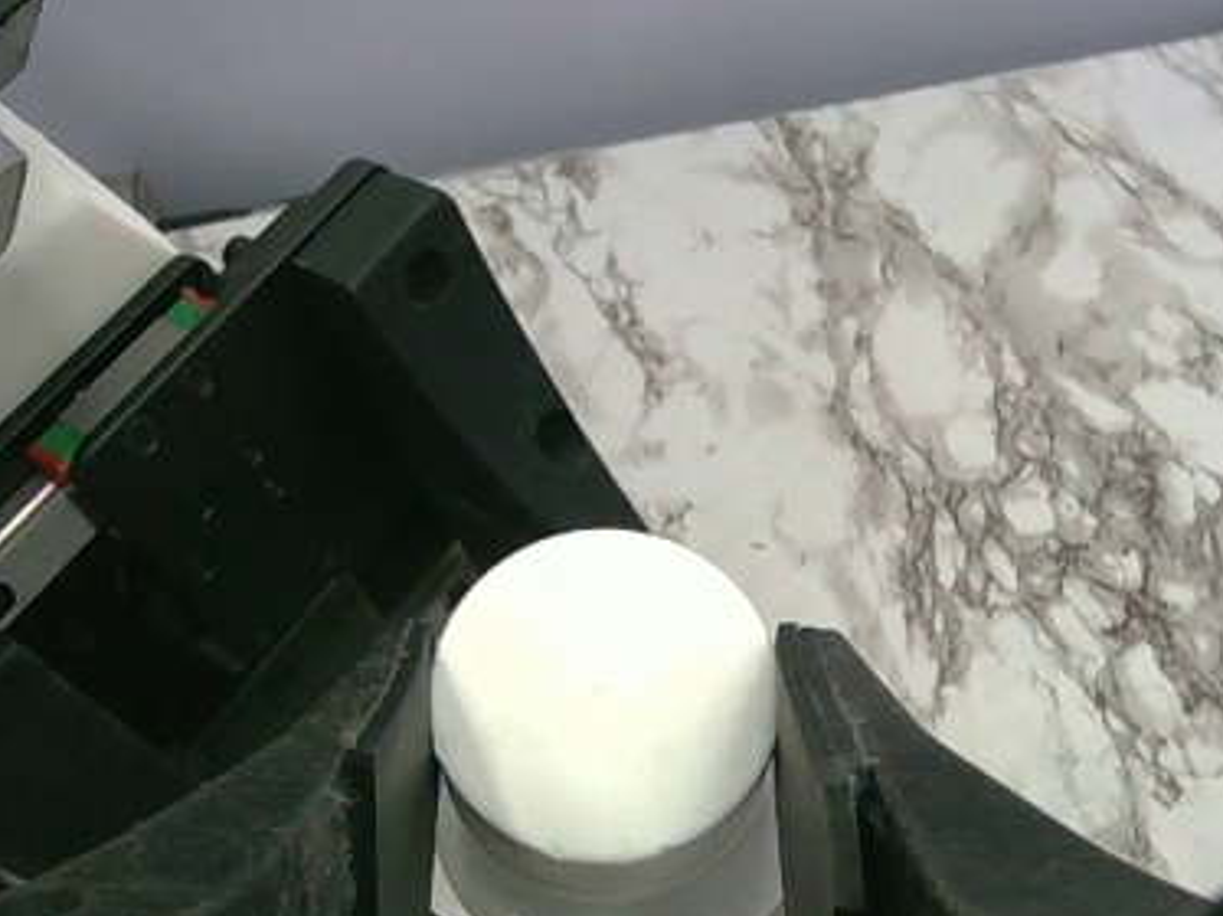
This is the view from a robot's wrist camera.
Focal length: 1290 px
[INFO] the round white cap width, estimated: 3 cm
